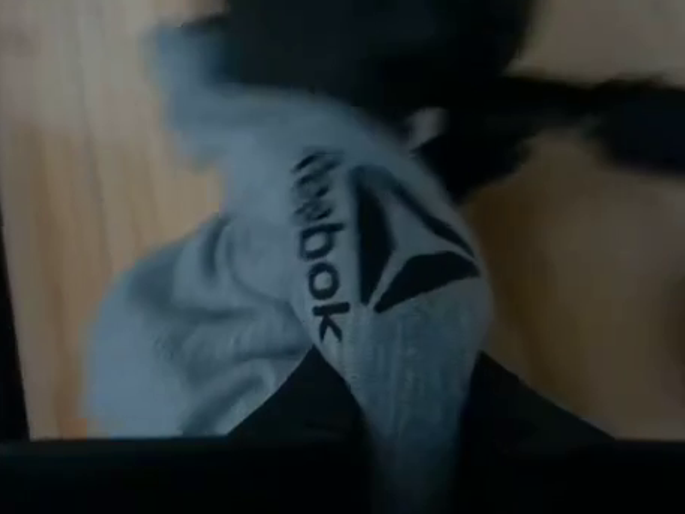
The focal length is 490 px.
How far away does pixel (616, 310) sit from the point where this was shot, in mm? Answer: ~190 mm
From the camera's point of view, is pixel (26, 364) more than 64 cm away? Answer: no
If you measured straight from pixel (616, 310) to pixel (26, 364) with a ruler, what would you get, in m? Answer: ~0.420 m
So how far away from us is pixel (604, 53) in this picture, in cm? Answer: ~19.5 cm
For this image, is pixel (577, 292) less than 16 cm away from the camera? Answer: no
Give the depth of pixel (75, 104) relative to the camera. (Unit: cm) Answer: ~37.0 cm
